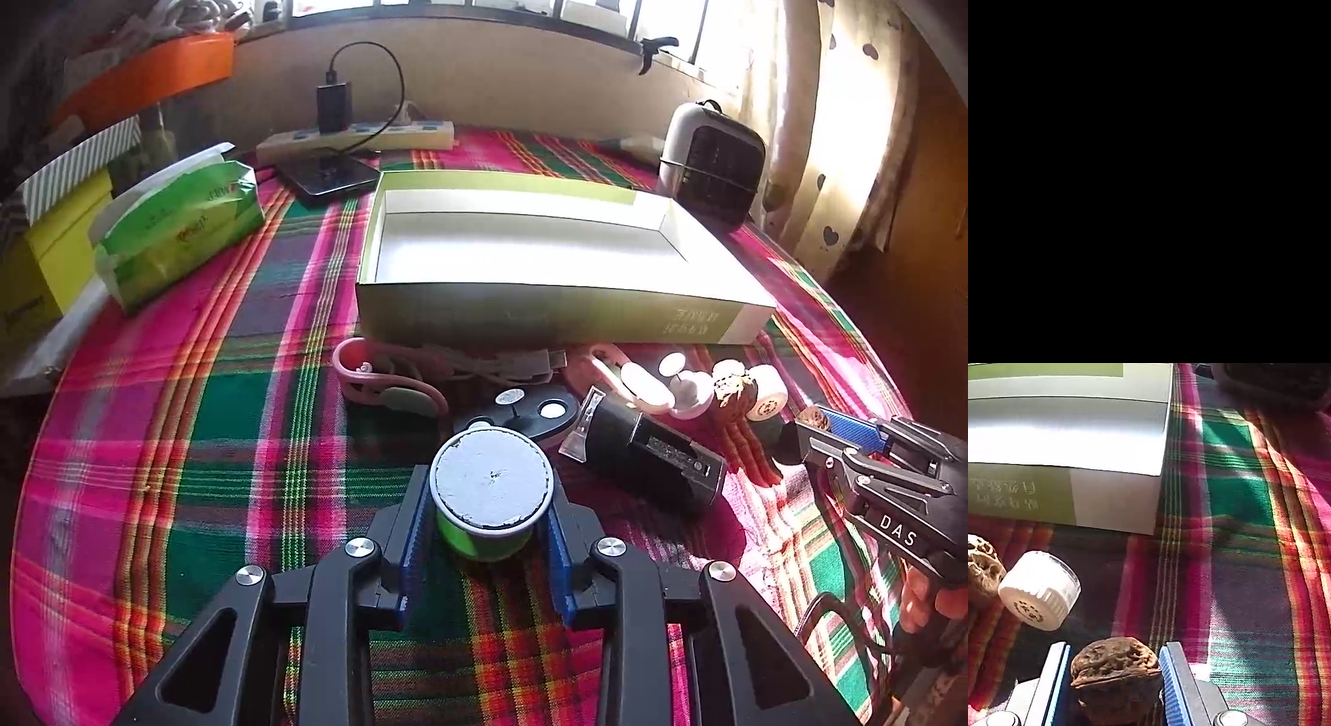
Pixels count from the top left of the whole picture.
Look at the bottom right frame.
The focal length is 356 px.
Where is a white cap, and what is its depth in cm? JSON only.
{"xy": [1040, 599], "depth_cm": 12.0}
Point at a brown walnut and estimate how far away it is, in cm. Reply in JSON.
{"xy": [1113, 680], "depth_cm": 10.3}
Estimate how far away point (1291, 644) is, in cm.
13.2
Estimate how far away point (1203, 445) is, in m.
0.224
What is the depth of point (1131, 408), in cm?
25.1
